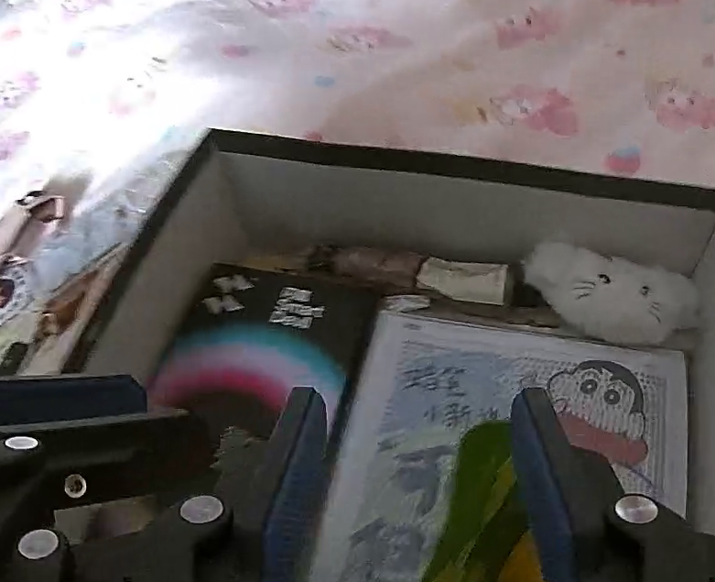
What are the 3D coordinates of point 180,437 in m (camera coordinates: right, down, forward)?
(-0.042, 0.034, 0.124)

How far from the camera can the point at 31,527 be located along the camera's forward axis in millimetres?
82

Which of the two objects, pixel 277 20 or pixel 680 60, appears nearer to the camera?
pixel 680 60

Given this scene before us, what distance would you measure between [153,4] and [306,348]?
609mm

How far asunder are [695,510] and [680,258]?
0.458 ft

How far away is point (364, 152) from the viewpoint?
0.958 ft

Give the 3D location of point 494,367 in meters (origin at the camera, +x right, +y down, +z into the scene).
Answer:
(0.070, 0.039, 0.281)

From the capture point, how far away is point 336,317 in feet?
1.00

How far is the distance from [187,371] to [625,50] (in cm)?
49.6

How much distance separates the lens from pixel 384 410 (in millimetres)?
277

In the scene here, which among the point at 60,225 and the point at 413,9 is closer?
the point at 60,225

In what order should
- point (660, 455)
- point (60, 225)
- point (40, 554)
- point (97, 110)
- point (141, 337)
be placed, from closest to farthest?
point (40, 554) → point (660, 455) → point (141, 337) → point (60, 225) → point (97, 110)

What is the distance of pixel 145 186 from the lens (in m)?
0.43

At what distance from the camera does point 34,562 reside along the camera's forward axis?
66 millimetres

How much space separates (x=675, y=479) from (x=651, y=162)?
265 mm

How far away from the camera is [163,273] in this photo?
298mm

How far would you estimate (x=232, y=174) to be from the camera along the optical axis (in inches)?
13.00

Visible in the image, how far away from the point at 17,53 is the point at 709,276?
0.81 metres

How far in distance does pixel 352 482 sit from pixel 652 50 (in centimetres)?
50.0

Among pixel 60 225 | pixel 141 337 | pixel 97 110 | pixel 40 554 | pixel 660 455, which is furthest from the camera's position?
pixel 97 110

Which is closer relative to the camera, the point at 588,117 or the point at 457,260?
the point at 457,260

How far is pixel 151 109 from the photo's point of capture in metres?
0.49

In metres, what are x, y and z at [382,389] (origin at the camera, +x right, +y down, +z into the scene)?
(0.012, 0.050, 0.283)
